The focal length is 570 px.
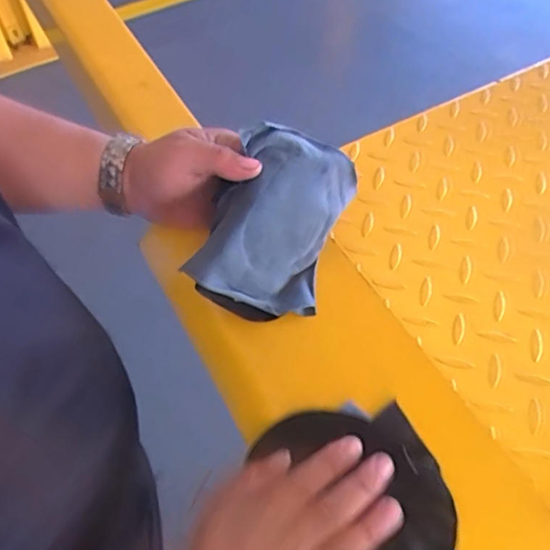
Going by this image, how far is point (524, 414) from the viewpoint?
0.412 m

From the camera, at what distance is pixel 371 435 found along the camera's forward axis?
0.387m

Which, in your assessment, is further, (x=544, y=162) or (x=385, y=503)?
(x=544, y=162)

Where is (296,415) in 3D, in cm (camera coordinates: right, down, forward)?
(1.5, 10.1, 41.2)

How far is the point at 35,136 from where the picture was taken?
17.74 inches

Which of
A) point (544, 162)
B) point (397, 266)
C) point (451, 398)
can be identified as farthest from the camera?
point (544, 162)

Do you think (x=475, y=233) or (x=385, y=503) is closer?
(x=385, y=503)

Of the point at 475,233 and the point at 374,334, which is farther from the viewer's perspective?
the point at 475,233

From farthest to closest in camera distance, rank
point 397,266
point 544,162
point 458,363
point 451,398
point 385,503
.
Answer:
1. point 544,162
2. point 397,266
3. point 458,363
4. point 451,398
5. point 385,503

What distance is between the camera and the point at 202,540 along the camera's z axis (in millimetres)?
388

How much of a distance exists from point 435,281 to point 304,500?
0.215 meters

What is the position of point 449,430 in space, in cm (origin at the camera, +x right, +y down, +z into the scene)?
(11.9, 10.6, 39.0)

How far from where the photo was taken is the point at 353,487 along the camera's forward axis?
36.0 centimetres

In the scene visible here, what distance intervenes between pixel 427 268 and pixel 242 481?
233 mm

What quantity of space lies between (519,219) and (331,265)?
7.57 inches

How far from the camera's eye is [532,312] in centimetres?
46.0

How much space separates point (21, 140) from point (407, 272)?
1.083ft

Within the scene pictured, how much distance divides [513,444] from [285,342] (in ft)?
0.588

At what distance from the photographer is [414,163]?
557 mm

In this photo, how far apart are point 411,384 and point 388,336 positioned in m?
0.039

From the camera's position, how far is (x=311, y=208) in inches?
17.31

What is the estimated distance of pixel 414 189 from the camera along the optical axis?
53.6 cm

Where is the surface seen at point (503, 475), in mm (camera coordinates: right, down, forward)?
(146, 128, 366)
